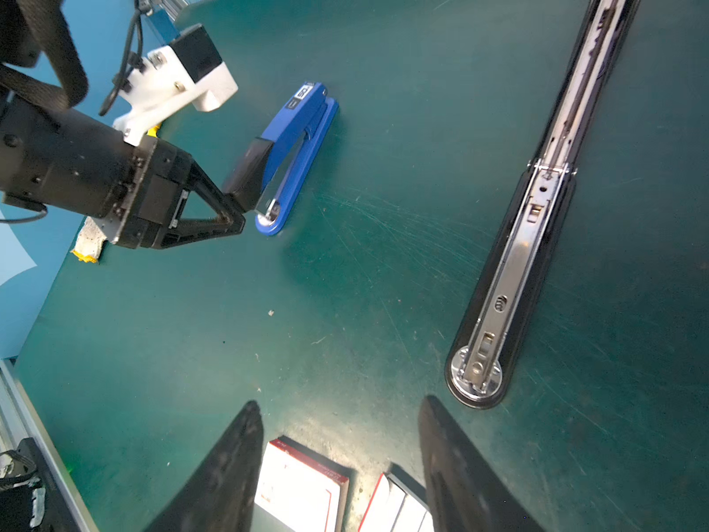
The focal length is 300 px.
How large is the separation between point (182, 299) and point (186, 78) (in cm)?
23.6

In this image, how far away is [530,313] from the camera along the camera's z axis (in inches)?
7.74

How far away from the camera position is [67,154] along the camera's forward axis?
0.152m

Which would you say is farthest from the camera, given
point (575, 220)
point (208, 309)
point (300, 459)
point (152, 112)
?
point (208, 309)

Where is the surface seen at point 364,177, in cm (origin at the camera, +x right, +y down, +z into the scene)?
(0.8, -7.9, 27.6)

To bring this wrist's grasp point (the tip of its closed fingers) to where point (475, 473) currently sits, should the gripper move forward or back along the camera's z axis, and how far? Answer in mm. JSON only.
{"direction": "back", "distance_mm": 28}

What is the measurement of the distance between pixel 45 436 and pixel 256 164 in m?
0.472

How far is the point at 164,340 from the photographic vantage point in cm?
33.9

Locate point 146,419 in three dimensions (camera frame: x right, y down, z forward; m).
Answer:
(-0.226, 0.155, 0.320)

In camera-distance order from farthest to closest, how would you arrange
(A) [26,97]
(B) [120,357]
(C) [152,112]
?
(B) [120,357], (C) [152,112], (A) [26,97]

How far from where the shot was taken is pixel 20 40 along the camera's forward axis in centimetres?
12.4

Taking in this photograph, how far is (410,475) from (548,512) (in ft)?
0.242

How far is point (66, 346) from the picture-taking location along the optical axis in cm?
42.9

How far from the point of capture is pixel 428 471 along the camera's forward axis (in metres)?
0.093

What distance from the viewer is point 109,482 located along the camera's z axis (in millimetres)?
321

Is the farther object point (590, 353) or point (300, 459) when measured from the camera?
point (300, 459)

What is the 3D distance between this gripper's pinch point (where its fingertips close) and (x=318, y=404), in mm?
158

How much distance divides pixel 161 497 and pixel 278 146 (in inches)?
12.89

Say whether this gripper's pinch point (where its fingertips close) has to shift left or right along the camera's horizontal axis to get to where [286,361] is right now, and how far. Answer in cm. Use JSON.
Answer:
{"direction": "left", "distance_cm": 5.2}

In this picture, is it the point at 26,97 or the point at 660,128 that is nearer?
the point at 26,97

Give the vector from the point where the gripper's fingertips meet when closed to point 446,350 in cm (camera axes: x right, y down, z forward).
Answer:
(7.0, 1.0, 11.7)

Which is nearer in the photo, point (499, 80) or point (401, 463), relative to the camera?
point (401, 463)

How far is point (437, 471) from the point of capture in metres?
0.086

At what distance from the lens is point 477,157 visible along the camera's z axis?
23.6 cm

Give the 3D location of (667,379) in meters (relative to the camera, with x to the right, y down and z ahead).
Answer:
(0.159, 0.054, 0.169)

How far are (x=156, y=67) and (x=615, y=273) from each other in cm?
30.9

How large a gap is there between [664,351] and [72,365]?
619 millimetres
